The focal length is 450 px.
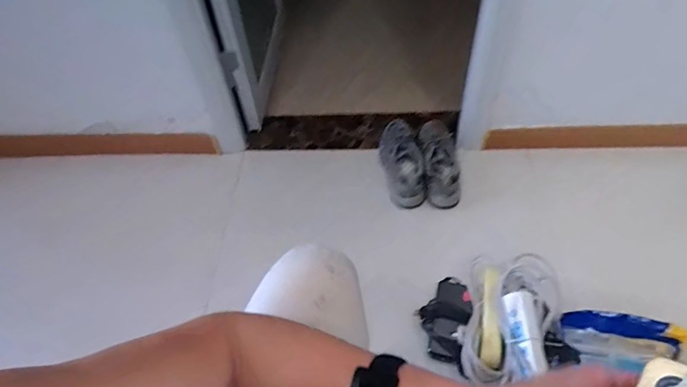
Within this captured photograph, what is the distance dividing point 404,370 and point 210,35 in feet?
3.476

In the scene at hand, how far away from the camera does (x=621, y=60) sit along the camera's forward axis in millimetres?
1128

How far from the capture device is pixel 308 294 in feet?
1.582

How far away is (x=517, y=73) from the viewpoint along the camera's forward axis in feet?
3.783

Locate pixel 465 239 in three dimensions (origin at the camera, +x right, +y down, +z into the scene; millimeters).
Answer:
(311, 117, 1145)

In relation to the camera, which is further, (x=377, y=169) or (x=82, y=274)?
(x=82, y=274)

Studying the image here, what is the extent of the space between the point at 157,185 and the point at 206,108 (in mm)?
269

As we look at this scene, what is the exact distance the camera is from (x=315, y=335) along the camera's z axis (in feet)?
1.252

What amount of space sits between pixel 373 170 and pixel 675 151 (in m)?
0.816

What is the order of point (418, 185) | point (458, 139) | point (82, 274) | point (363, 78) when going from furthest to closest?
point (363, 78) > point (82, 274) > point (458, 139) > point (418, 185)

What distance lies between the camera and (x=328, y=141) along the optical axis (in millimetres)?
1384

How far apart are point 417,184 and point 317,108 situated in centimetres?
61.1

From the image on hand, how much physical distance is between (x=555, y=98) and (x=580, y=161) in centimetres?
19.2

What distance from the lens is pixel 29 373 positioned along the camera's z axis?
0.858ft

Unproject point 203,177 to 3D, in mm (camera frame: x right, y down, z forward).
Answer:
(-412, -48, 1325)

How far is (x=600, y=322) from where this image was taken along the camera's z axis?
87.4 cm

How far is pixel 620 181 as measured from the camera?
1198 millimetres

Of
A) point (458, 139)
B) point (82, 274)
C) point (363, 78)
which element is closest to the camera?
point (458, 139)

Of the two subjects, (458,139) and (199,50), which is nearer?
(199,50)

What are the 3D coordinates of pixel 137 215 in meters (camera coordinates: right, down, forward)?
(-0.612, 0.066, 1.340)

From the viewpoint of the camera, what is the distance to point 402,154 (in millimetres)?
1183

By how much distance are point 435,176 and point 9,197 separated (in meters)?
1.172
